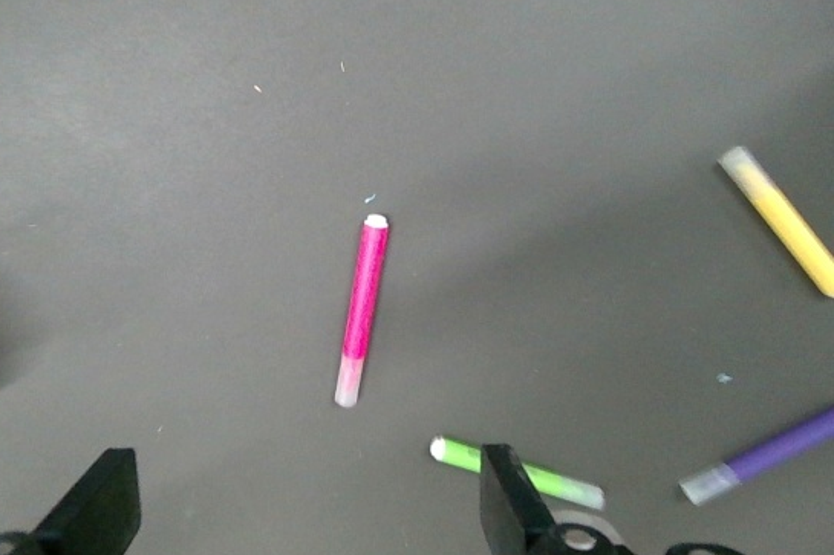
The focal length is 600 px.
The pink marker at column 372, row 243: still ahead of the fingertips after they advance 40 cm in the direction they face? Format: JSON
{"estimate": false}
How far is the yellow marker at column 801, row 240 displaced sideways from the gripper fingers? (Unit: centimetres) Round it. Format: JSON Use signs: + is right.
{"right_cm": 31}
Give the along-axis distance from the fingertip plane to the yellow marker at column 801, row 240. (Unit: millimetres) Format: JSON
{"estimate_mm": 237}
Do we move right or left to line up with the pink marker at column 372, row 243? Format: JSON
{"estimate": "right"}
